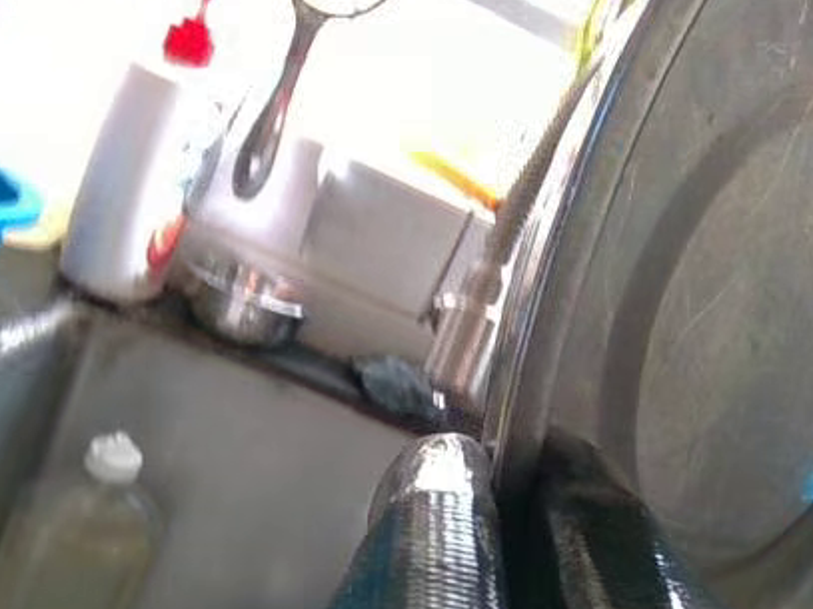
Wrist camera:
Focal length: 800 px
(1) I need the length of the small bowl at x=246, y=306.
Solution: 76 mm
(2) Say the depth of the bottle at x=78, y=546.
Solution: 451 mm
